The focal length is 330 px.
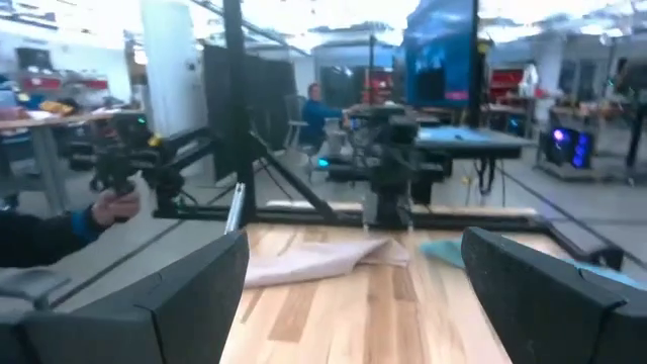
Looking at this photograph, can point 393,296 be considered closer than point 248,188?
Yes

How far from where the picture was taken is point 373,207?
869 mm

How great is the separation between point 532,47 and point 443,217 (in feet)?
16.698

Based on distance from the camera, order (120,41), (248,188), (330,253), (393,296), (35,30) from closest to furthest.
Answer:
(393,296), (330,253), (248,188), (35,30), (120,41)

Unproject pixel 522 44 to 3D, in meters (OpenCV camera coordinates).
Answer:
(2.851, -2.003, 4.682)

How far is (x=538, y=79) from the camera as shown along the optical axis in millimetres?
4696

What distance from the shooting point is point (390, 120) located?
651 millimetres

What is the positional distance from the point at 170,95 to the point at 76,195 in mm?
1598

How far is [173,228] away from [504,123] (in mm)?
4776

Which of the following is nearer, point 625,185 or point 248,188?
point 248,188

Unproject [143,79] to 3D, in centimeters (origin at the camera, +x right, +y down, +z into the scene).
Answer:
(-250.9, -144.4, 449.6)

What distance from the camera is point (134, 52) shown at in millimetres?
4487

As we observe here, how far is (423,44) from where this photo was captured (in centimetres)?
125.1

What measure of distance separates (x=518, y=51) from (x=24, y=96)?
5859mm

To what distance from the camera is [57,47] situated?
3921 millimetres

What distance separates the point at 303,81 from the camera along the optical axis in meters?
4.637

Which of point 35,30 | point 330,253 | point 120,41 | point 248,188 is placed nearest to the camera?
point 330,253

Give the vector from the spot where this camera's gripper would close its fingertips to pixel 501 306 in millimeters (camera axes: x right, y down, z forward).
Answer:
(37, 14, -23)

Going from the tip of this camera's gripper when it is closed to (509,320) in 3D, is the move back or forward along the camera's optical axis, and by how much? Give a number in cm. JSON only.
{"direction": "back", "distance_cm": 2.5}

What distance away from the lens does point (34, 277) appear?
82.0cm

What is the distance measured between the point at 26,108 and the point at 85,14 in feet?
6.709

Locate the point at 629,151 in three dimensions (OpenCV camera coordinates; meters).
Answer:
(3.933, -0.421, 4.184)

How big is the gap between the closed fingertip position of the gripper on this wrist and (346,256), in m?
0.524

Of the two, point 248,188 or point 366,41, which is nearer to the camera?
point 248,188

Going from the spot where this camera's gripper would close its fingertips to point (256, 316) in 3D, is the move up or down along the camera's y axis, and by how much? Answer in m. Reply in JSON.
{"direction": "down", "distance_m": 0.186}

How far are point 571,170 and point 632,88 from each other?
115.5 cm

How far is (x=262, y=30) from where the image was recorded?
15.280 feet
